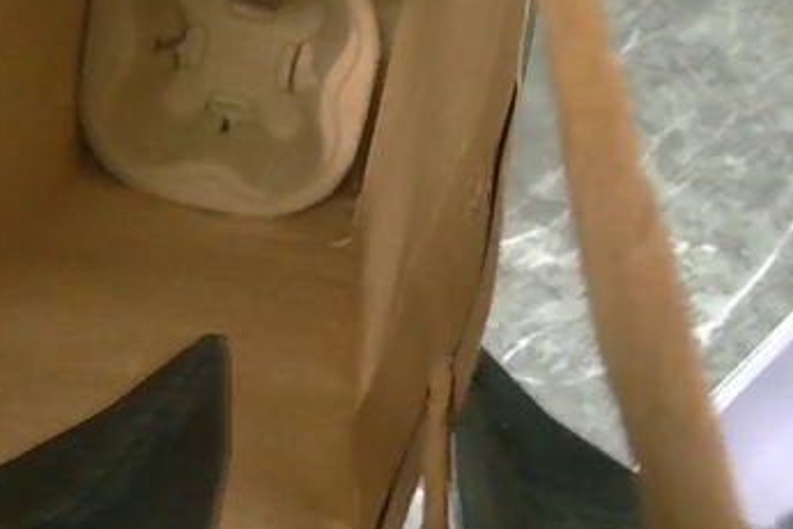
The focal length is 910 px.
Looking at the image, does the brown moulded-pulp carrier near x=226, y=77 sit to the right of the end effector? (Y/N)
N.
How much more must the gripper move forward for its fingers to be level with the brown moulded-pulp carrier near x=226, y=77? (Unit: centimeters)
Roughly 15.3 cm.
